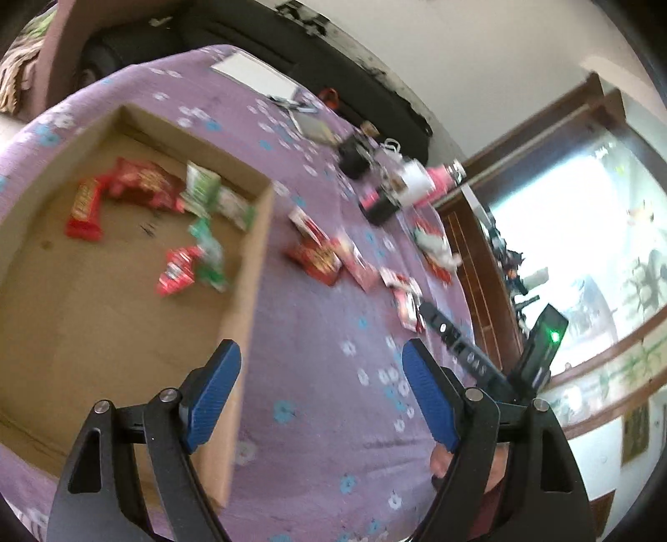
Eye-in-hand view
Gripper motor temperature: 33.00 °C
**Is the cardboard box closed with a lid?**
No, the box is open at the top.

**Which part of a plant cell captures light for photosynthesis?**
The chloroplast

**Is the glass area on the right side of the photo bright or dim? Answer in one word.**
Bright

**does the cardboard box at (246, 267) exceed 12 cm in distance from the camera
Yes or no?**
Yes

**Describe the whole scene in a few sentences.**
A gripper with blue pads reaches over a surface covered in purple fabric with a flower pattern. An open cardboard box on the left holds several wrapped candies or snacks, and more wrapped packs lie on the fabric beside it. Behind them are assorted small items, a dark piece of furniture and a bright, wood-framed glass area.

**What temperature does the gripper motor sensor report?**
The gripper motor temperature is 33.00 °C.

